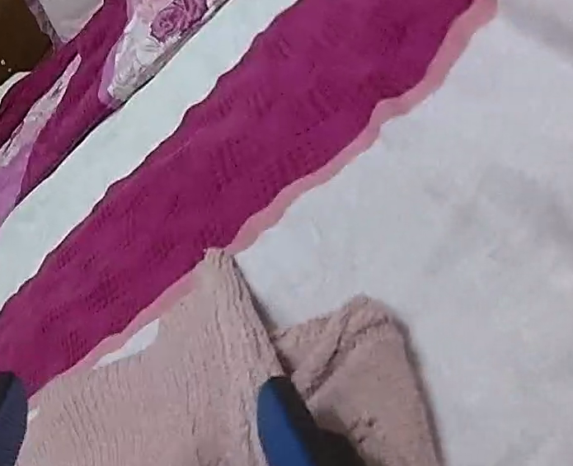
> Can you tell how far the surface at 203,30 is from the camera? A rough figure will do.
about 0.45 m
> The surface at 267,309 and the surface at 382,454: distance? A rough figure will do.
about 0.08 m
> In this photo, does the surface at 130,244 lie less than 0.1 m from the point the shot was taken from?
no
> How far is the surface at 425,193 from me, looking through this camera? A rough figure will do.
about 0.16 m
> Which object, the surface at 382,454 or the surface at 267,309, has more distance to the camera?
the surface at 267,309
